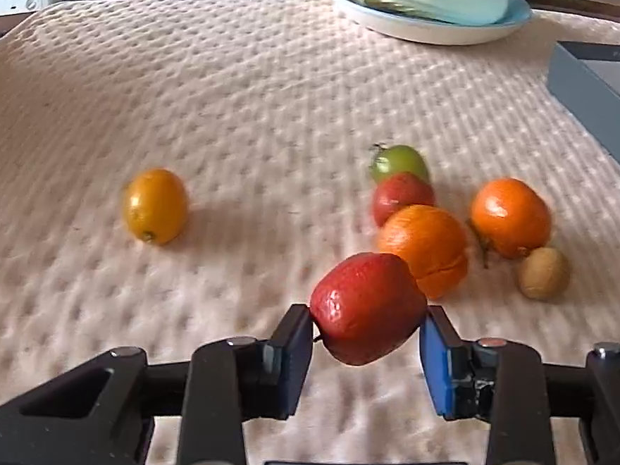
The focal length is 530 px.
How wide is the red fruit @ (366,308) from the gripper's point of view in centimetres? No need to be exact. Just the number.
3
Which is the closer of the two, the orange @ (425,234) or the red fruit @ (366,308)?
red fruit
